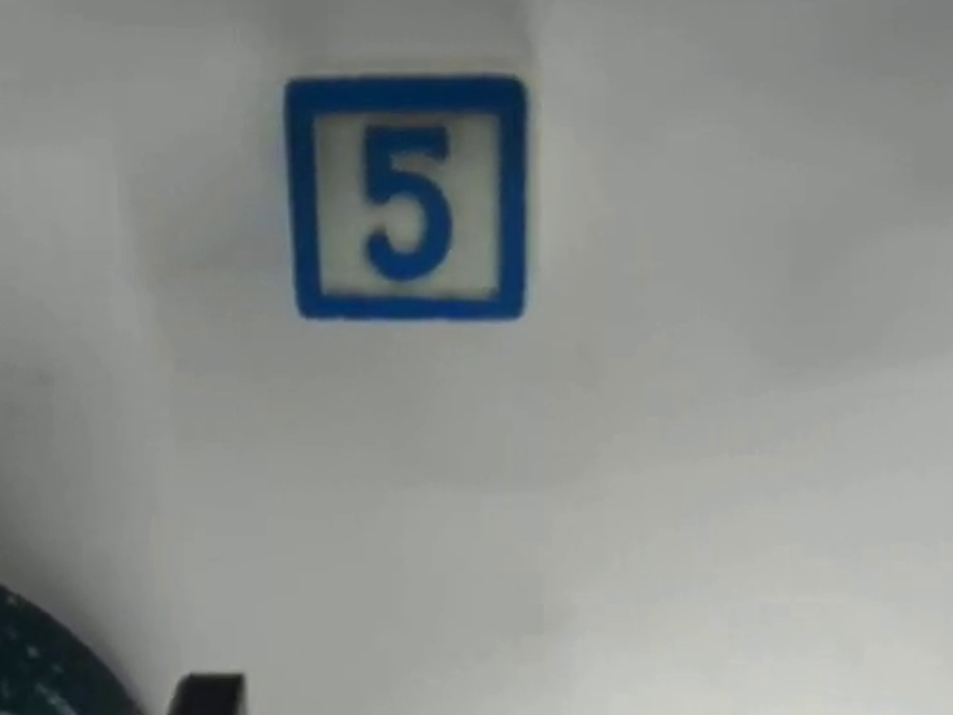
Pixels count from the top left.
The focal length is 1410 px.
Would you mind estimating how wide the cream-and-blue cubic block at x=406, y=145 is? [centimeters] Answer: 2.9 centimetres
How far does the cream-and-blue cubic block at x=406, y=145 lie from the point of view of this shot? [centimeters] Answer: 17.0 centimetres
